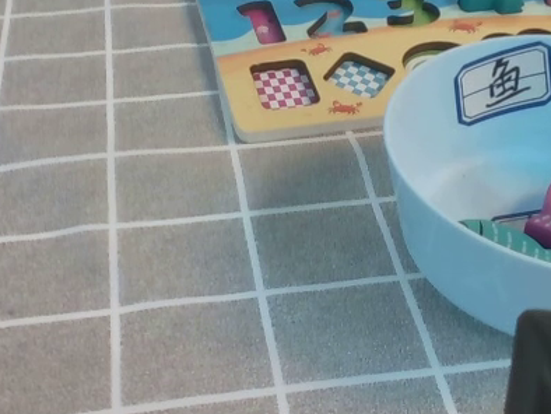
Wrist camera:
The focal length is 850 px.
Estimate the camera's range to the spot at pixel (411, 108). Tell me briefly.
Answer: About 287 millimetres.
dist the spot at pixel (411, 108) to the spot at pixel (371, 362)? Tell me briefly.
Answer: Roughly 88 millimetres in a straight line.
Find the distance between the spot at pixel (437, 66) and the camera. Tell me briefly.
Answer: That's 294 millimetres.
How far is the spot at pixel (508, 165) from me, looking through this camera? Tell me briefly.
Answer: Close to 317 millimetres.
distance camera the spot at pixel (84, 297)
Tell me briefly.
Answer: It's roughly 273 millimetres from the lens.
